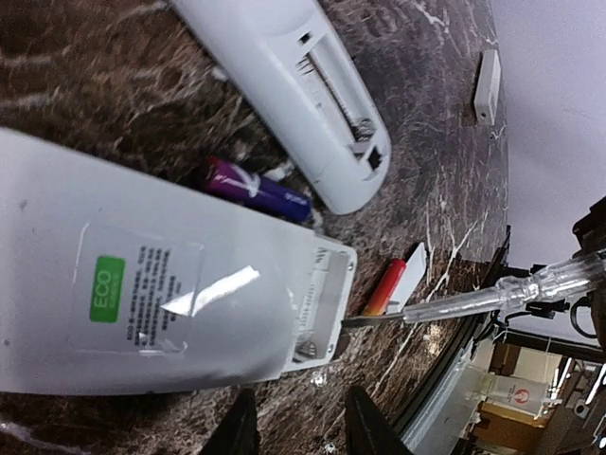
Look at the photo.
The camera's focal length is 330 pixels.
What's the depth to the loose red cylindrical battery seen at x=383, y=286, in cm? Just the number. 17.5
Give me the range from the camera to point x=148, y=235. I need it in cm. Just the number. 6.8
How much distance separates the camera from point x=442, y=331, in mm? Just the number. 304
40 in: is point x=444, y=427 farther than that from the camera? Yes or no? no
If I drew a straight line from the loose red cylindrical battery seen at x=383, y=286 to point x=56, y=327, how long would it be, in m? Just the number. 0.157
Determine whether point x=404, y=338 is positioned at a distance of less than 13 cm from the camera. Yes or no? no
